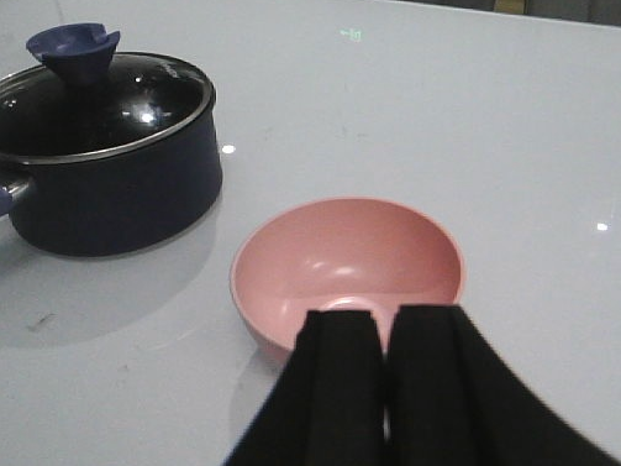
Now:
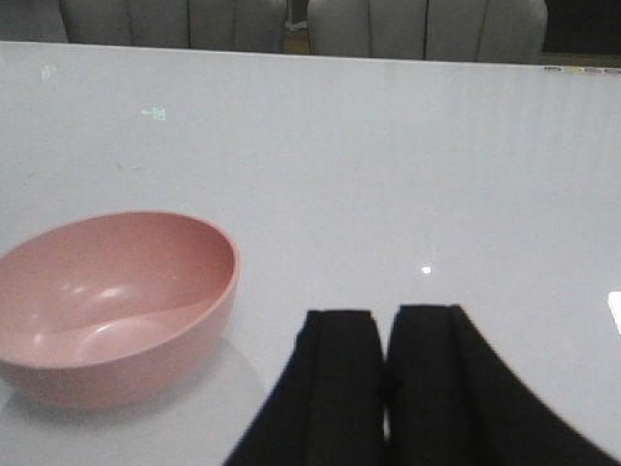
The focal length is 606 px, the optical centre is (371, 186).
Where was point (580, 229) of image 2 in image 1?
out of view
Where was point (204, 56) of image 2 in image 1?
[422, 10]
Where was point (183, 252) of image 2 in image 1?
[407, 244]
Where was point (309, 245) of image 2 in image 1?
[520, 246]
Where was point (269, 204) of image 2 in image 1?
[482, 192]
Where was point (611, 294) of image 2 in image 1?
out of view
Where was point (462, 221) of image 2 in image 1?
out of view
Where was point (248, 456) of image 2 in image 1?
on the gripper
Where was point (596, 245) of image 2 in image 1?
out of view
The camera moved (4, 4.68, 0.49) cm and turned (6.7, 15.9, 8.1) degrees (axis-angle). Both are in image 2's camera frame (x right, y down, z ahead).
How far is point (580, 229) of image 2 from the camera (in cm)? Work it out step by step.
Same point in image 1: out of view, so can't triangulate
Estimated depth ≈ 48.7 cm
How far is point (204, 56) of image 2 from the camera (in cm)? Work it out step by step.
Same point in image 1: (422, 10)
Lens distortion: small
Without the rotation = (422, 10) rotated by (-6.7, -15.9, -8.1) degrees = (233, 89)
Shift in y = 89 − 56 = 33 px
Pixels from centre = 89 − 186 = -97 px
Depth = (focal length × move down − pixels from centre × move ahead) / shift = (606 × 4.68 − (-97) × 0.49) / 33 = (2836.08 − (-47.53)) / 33 = 2883.61 / 33 = 87.4 cm
